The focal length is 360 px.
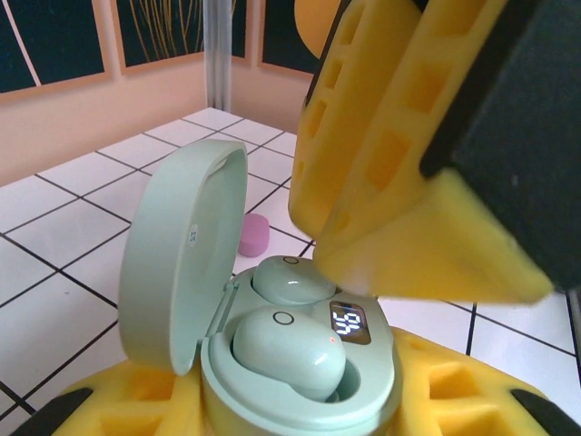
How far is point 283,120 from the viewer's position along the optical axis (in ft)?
2.614

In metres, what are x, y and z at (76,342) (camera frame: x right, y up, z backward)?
(-0.186, -0.108, -0.312)

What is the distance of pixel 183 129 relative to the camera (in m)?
0.696

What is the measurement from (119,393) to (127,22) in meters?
0.668

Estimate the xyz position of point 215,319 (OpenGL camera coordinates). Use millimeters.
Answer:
(-16, -21, -77)

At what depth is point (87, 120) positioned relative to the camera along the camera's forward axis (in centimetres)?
57.5

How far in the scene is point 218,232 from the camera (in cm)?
9.5

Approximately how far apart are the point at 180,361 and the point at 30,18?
1.901 feet

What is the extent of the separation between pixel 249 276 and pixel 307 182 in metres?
0.030

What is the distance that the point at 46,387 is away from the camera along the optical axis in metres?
0.278

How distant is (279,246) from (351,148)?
0.362 meters

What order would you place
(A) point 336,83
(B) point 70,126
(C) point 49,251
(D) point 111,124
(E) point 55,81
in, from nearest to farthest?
1. (A) point 336,83
2. (C) point 49,251
3. (E) point 55,81
4. (B) point 70,126
5. (D) point 111,124

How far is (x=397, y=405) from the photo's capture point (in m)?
0.061

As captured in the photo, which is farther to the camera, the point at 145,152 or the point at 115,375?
the point at 145,152

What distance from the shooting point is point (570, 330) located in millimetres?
385

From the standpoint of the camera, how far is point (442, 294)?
0.220 feet

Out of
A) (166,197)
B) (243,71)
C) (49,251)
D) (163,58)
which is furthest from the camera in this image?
(243,71)

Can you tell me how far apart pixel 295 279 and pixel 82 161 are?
0.581m

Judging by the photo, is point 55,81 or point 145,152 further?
point 145,152

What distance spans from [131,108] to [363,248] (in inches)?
26.93

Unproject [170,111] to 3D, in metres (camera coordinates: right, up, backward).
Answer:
(-0.242, 0.222, -0.731)

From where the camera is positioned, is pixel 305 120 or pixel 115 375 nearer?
pixel 115 375

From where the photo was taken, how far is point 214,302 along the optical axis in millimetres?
85
